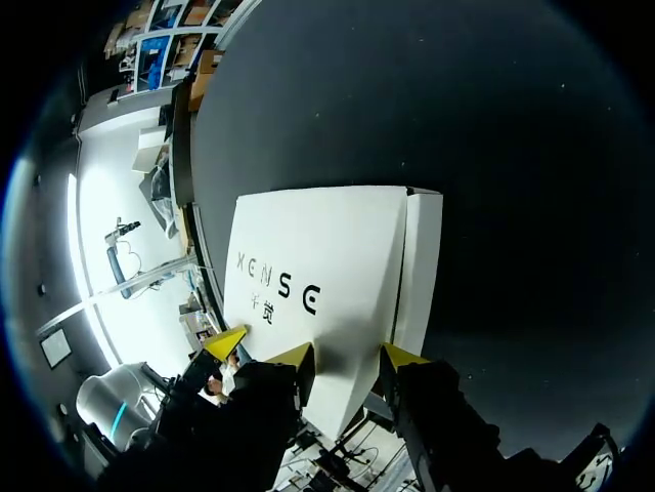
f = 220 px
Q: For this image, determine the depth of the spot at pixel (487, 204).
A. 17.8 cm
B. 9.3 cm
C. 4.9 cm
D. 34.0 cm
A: B. 9.3 cm
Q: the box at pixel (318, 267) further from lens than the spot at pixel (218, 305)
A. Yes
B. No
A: B. No
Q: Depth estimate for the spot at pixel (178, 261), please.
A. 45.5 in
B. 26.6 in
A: A. 45.5 in
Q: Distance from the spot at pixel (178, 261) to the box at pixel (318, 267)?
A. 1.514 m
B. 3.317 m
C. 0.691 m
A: A. 1.514 m
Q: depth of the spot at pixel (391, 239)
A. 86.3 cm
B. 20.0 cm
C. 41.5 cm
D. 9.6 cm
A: D. 9.6 cm
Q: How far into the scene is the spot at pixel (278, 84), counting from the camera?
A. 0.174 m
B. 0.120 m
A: A. 0.174 m
